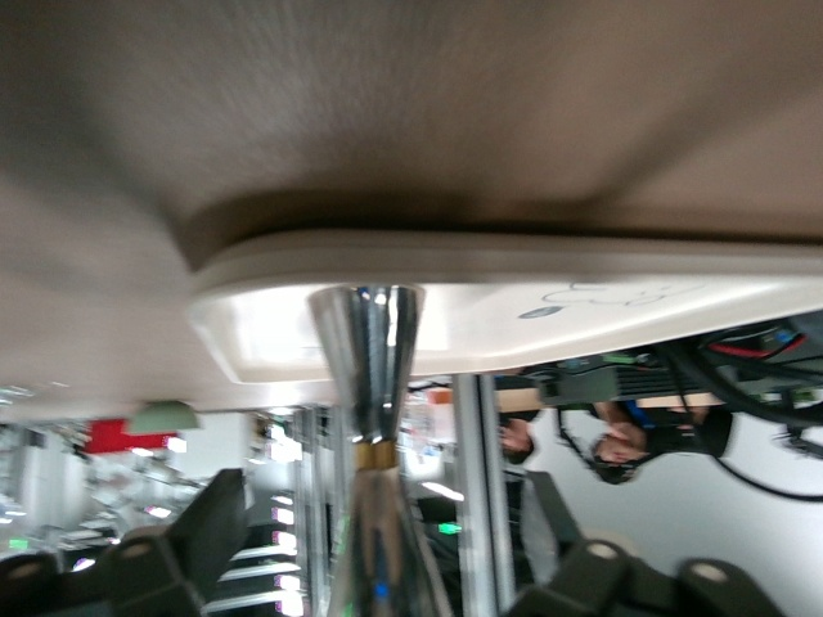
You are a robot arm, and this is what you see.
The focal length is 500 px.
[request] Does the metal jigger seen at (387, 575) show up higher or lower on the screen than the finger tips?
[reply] Lower
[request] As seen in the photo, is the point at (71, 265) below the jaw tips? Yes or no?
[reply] No
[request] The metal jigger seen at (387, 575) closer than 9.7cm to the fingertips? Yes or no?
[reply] Yes
